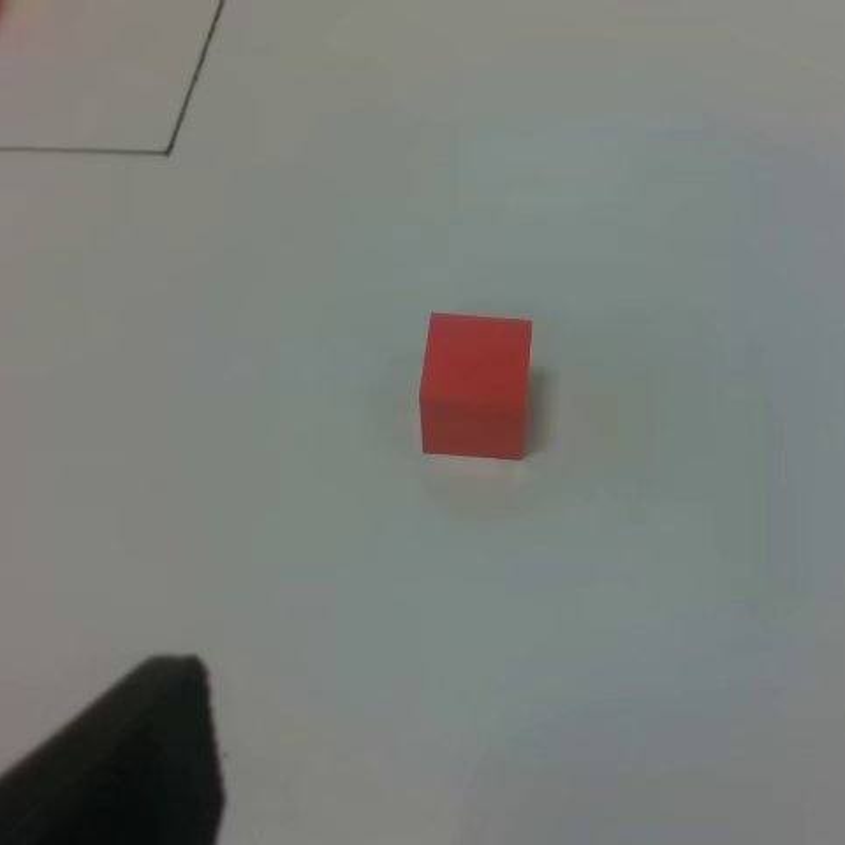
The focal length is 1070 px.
### Is the separation between the red cube and the tool tip below 5.3 inches?
no

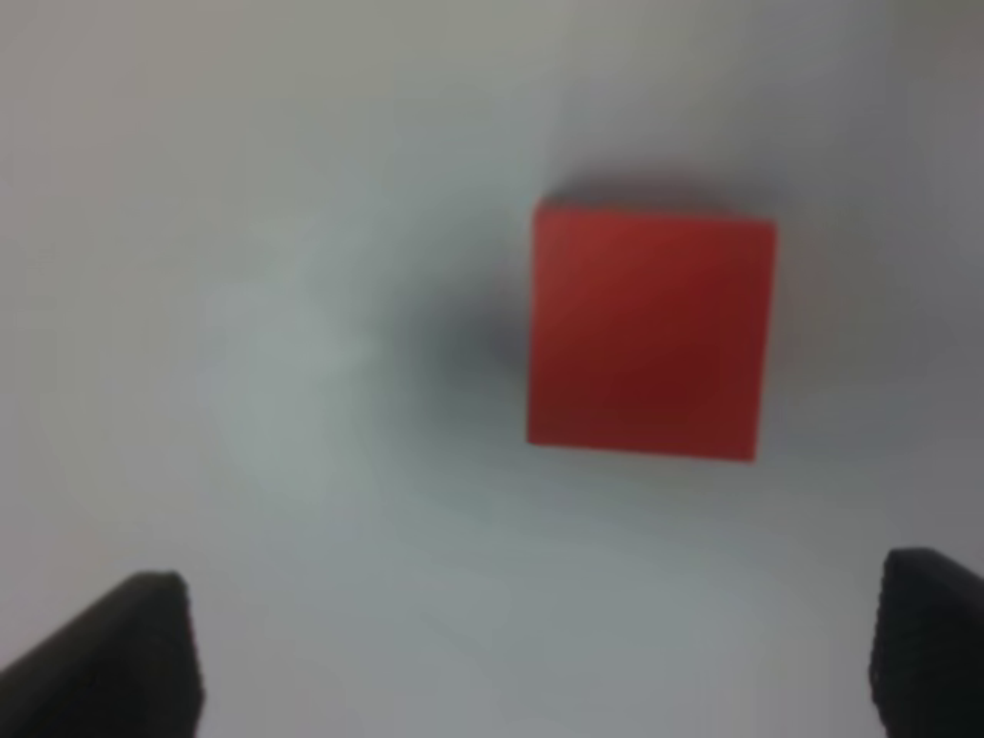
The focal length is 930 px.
### Is the separation between the red cube seen at (649,329) and the tool tip below 4.4 inches?
yes

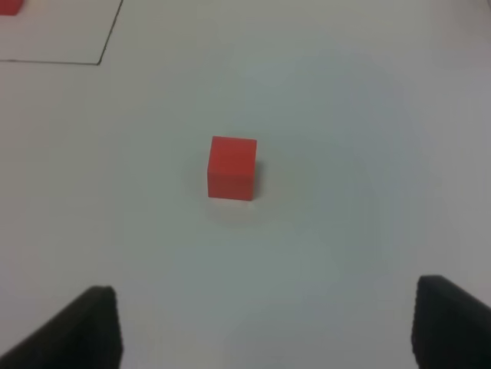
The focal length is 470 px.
### Is the separation between the red block and the tool tip below 4 inches?
no

